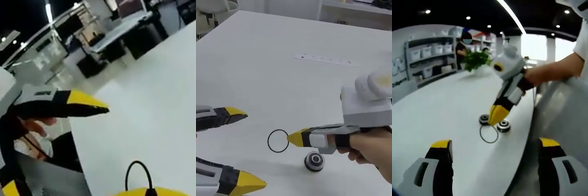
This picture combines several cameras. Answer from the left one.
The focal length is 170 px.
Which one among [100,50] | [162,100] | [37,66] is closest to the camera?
[162,100]

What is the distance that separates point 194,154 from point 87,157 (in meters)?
0.20

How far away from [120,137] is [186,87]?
0.15 meters

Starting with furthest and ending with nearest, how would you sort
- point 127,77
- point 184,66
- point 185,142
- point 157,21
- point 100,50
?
point 157,21 > point 100,50 > point 127,77 > point 184,66 > point 185,142

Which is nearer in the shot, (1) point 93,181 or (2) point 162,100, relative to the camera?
(1) point 93,181

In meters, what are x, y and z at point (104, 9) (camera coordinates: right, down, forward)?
(0.049, -2.674, 4.740)

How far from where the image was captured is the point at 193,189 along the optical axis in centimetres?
14.1

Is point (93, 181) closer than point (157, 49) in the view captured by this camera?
Yes

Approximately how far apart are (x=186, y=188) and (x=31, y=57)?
5.52 m

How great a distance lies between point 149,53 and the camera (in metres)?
0.56

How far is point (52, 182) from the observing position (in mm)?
265

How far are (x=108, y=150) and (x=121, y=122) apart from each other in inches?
2.60

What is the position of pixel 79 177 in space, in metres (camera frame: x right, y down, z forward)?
(-0.043, 0.149, 0.303)

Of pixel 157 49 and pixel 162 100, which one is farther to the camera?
pixel 157 49

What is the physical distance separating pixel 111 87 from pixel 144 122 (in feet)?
0.81

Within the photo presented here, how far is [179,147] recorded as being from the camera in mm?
199

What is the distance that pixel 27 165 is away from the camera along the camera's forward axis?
262mm

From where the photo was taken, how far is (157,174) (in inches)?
7.46

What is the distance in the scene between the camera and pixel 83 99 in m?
0.19

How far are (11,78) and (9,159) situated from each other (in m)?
0.09

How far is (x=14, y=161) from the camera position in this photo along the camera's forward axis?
0.580 feet

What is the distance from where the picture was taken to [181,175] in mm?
165

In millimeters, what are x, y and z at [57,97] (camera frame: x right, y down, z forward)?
(-49, -1, 201)
